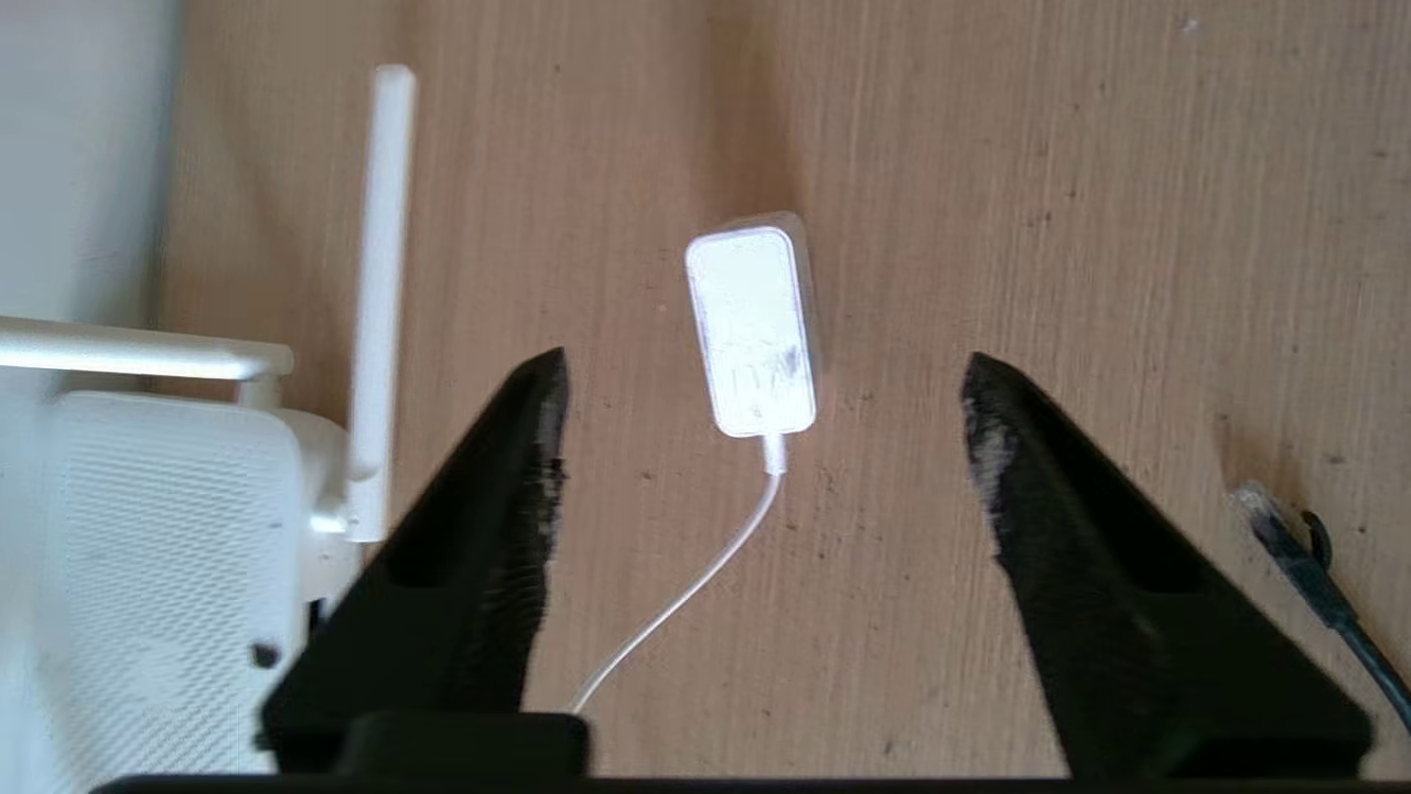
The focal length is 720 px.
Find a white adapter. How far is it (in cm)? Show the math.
Pixel: (746, 263)
Edges: (739, 221), (777, 434)
Span in pixels = sqrt((777 - 739)**2 + (434 - 221)**2) = 216 px
Real span ~ 6.0 cm
Distance from the camera = focal length * real span / span in pixels = 720 * 6.0 / 216 = 20.0 cm
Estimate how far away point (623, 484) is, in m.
0.258
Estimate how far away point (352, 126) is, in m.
0.287
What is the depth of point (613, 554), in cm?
26.0
